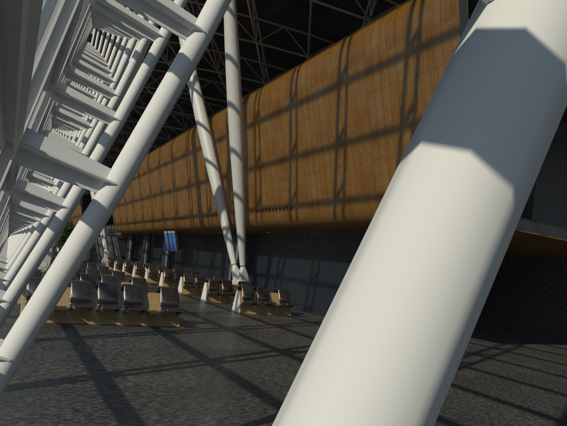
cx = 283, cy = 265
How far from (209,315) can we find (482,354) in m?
7.37

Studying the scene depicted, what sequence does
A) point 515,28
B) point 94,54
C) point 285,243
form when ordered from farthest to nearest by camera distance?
point 285,243
point 94,54
point 515,28

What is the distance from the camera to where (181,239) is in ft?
99.6

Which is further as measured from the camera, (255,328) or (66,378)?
(255,328)

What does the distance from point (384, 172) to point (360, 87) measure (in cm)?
239

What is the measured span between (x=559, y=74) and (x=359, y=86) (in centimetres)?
1344

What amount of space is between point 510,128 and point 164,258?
3491 centimetres

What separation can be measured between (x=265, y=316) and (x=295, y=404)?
15.0 meters

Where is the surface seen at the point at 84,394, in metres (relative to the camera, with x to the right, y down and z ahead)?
(-2.20, 1.42, 5.41)

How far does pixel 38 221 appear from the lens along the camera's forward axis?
390 inches

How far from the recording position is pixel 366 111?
12.9 meters

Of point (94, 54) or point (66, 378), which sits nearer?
point (66, 378)

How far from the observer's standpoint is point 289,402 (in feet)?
1.51

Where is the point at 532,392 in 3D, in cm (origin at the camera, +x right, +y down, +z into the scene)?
(414, 210, 811)

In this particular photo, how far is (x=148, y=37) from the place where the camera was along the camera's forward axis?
5.59 m

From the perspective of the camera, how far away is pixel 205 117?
21582mm

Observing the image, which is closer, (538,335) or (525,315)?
(538,335)

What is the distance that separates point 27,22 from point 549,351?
1564cm

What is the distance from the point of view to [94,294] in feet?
34.4

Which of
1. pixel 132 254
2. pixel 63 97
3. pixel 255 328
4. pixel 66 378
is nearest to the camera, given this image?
pixel 63 97

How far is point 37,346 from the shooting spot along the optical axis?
7543 millimetres

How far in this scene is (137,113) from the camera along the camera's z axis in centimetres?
5777

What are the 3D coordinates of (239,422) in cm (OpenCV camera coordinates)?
(-45, 161, 503)
